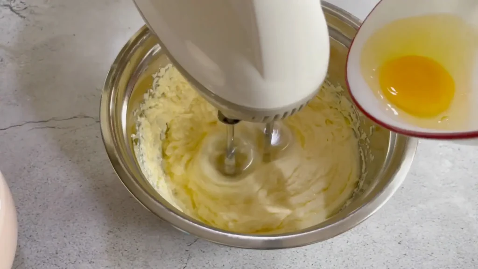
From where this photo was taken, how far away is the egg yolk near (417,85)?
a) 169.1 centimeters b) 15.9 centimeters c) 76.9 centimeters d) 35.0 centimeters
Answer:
d) 35.0 centimeters
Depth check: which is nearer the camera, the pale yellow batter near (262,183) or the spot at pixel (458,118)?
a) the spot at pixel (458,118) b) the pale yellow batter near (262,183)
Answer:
a) the spot at pixel (458,118)
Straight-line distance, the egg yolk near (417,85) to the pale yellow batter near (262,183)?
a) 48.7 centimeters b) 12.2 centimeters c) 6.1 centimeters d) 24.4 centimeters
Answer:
b) 12.2 centimeters
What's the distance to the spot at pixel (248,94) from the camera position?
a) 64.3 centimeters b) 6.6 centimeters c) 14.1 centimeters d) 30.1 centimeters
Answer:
d) 30.1 centimeters
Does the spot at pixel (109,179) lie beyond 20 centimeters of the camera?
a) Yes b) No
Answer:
a) Yes
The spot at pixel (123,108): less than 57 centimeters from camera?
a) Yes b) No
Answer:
a) Yes
